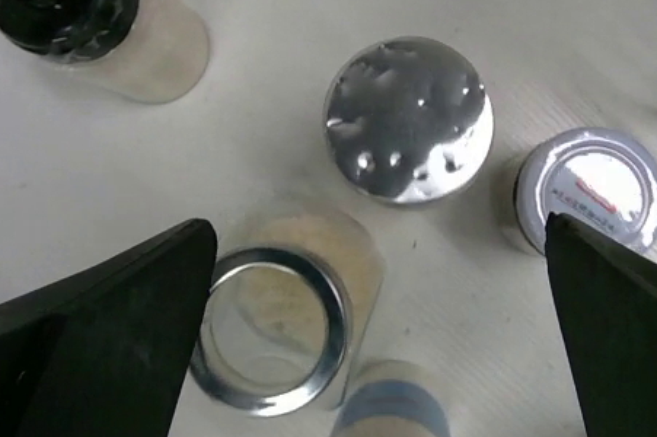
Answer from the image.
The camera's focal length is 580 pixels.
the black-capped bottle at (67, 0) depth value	230 millimetres.
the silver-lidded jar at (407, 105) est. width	55 millimetres.
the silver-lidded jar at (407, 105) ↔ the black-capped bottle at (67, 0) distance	150 millimetres.
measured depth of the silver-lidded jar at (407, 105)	185 millimetres.
